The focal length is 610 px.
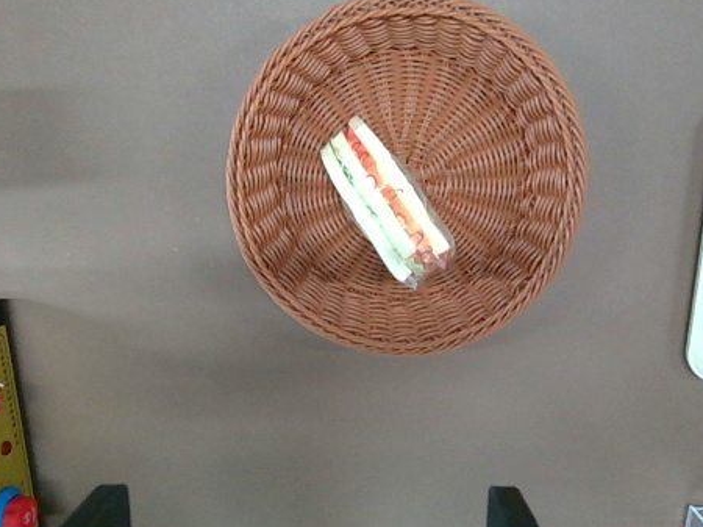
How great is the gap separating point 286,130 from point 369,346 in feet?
0.658

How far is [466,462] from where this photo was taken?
0.616 m

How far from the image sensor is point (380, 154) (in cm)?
48.3

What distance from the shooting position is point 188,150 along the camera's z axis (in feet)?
1.815

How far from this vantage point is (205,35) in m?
0.530

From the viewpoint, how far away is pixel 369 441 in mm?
614

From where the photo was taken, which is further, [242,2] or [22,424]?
[22,424]

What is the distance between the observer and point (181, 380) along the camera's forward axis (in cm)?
60.6

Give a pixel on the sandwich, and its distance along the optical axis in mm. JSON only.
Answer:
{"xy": [386, 202], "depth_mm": 462}

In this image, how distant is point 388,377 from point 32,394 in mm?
365

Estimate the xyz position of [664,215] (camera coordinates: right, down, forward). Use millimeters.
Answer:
(285, -44, 550)

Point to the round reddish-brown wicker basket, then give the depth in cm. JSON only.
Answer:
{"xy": [496, 88], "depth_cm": 51.9}

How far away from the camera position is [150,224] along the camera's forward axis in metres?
0.570

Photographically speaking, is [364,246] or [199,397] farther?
[199,397]

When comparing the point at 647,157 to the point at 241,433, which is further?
the point at 241,433

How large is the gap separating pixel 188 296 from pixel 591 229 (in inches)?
15.11

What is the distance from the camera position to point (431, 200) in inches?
21.15

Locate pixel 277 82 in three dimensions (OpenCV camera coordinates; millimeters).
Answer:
(-59, -143, 488)

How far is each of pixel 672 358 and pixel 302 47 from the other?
0.449 metres
